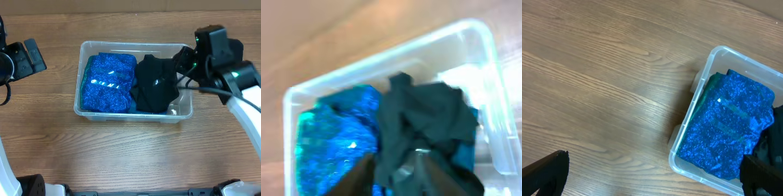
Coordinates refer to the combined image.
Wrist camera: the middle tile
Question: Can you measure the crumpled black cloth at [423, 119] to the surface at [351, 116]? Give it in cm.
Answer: Around 12.7 cm.

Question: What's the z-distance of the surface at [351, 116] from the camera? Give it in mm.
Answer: Around 296 mm.

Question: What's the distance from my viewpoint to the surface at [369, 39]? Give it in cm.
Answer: Around 44.3 cm.

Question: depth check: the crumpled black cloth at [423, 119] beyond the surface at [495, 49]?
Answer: No.

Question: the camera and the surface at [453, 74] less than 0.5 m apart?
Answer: Yes.

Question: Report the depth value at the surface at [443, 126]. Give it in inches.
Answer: Around 9.2 in.

